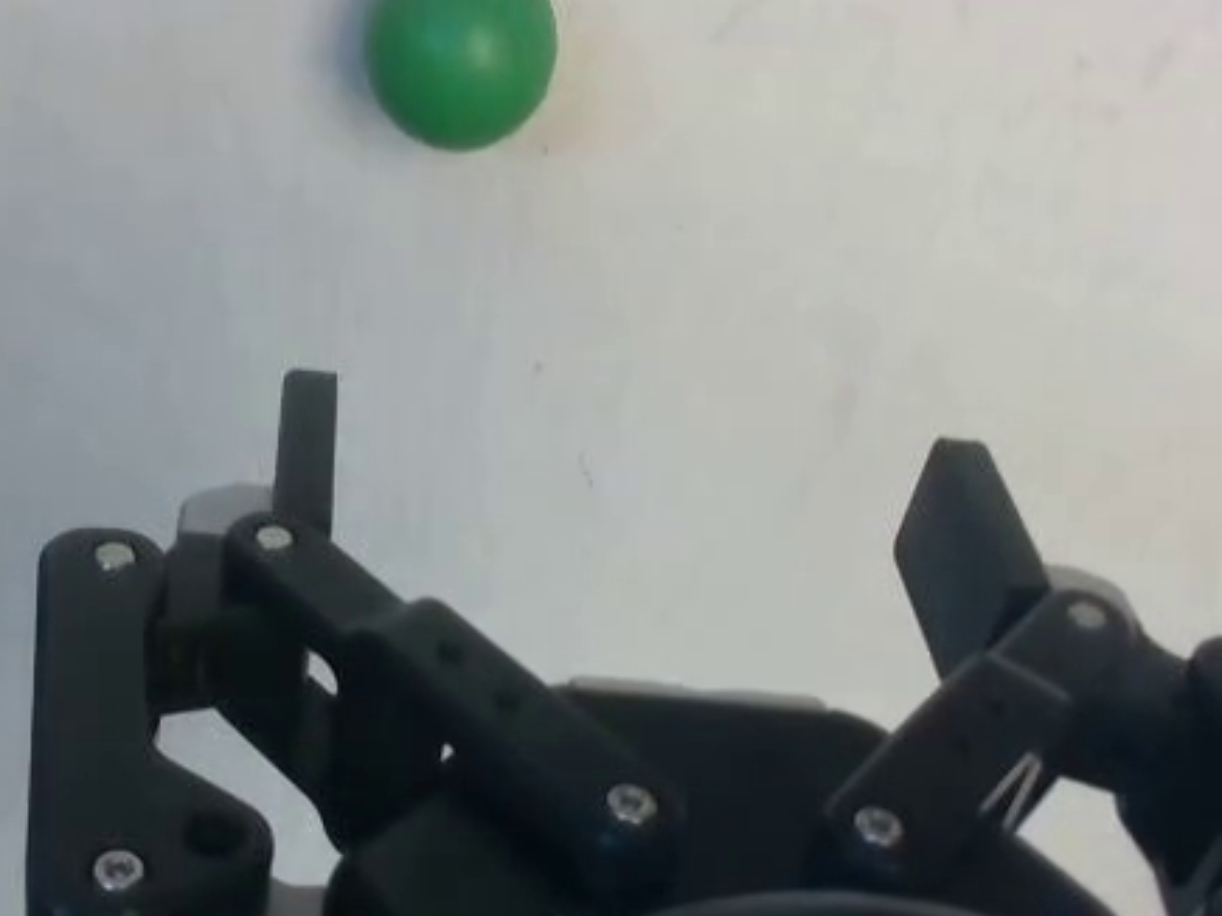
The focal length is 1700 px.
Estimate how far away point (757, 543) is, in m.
0.488
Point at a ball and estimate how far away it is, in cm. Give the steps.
Position in the image: (464, 54)
Edge pixels: (366, 64), (554, 64)
Span in pixels = 554 - 366 = 188 px
Real span ≈ 4.1 cm
Distance = focal length * real span / span in pixels = 1700 * 4.1 / 188 = 37.1 cm
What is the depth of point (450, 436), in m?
0.470
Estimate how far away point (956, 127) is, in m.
0.409
